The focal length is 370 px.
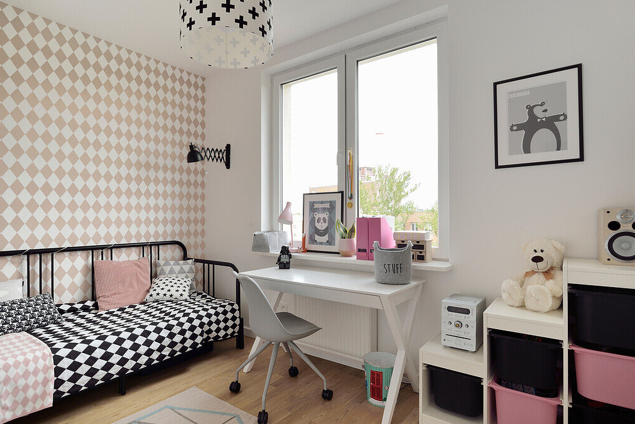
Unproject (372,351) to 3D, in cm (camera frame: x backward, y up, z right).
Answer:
(-264, -100, 39)

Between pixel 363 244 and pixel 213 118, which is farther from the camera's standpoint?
pixel 213 118

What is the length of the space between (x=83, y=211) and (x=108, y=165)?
447 mm

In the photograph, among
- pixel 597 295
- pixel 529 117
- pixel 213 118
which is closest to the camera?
pixel 597 295

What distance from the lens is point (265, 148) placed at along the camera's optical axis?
3.43 m

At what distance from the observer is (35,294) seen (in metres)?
2.69

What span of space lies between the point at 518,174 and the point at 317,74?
186 cm

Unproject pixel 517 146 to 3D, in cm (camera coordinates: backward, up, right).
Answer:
(-212, 37, 114)

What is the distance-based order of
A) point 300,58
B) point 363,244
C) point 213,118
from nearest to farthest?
point 363,244 < point 300,58 < point 213,118

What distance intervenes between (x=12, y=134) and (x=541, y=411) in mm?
3658

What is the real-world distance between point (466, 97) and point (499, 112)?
224 mm

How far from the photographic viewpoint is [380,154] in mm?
2809

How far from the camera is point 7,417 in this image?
1.79 m

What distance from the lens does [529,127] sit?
82.1 inches

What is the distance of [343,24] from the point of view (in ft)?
9.36

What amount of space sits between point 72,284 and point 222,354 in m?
1.33

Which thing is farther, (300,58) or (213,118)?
(213,118)

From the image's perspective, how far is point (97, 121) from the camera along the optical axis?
10.1 ft

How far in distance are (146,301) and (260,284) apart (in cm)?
117

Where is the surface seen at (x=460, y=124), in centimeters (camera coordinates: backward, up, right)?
(-233, 55, 90)

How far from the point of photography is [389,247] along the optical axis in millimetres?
2574

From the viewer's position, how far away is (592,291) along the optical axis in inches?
63.6

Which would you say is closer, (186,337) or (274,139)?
(186,337)
